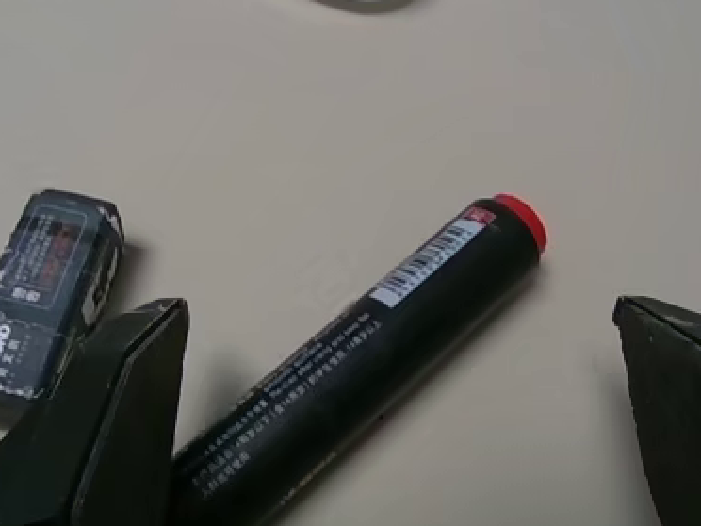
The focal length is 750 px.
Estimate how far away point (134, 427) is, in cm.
9.3
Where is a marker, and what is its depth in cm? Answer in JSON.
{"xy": [357, 359], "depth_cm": 12.8}
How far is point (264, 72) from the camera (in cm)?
17.3
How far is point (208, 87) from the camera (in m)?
0.169
